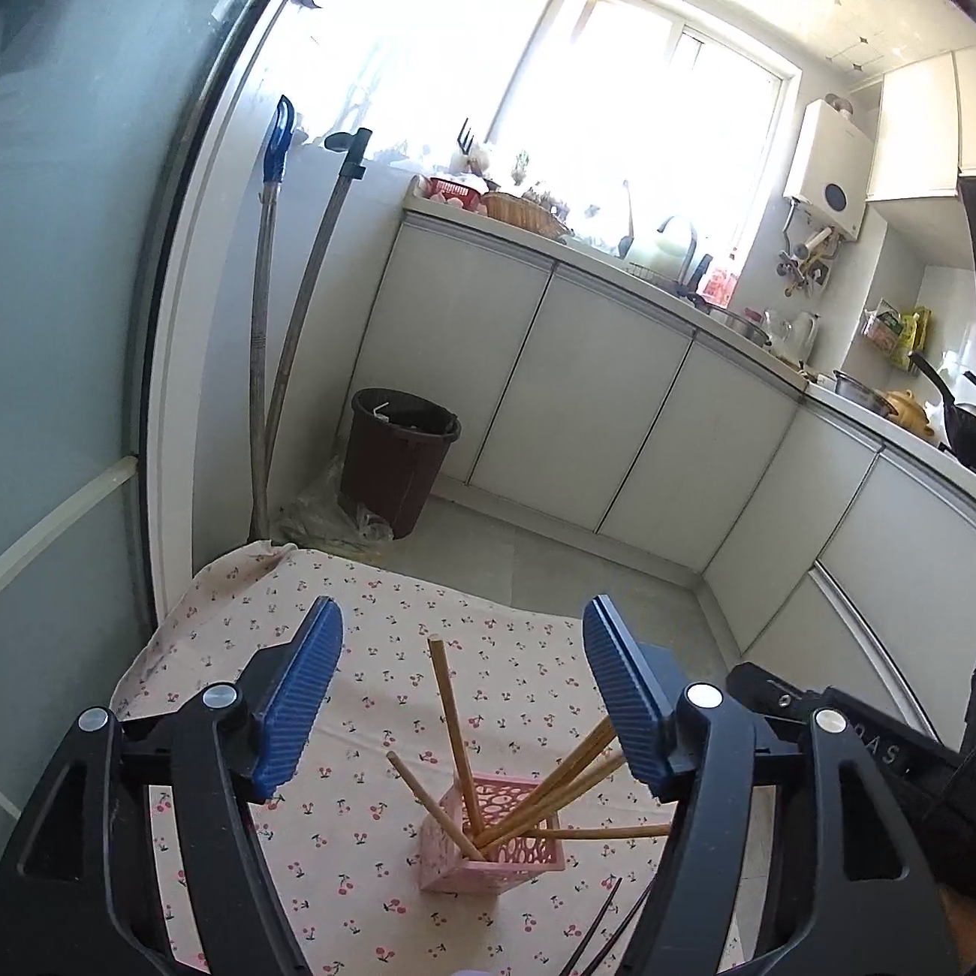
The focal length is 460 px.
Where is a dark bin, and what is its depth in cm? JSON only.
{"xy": [400, 435], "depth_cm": 95.5}
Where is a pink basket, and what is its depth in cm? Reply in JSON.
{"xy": [447, 869], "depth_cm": 22.6}
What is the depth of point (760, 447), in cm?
114.1
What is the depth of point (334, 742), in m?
0.36
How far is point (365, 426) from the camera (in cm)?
98.4
